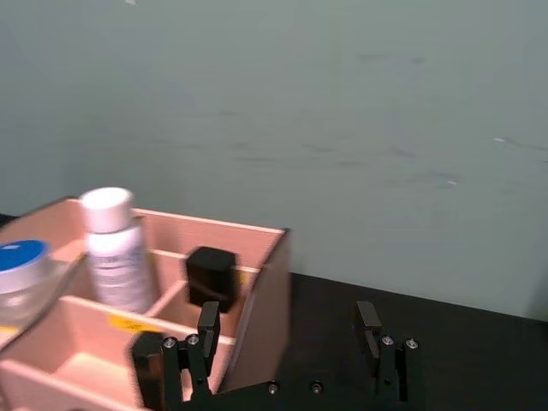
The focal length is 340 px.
Please tell me the depth of the spot at (348, 237) as seen from the camera. (in centimetres) Just the number.
Answer: 45.1
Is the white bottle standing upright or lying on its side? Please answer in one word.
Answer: Upright
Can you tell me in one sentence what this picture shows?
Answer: A black gripper is in front of a pink divided box holding a white bottle, a blue-lidded container and a black block, on a dark surface against a pale grey wall.
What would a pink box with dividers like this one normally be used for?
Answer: Storing and organizing small items
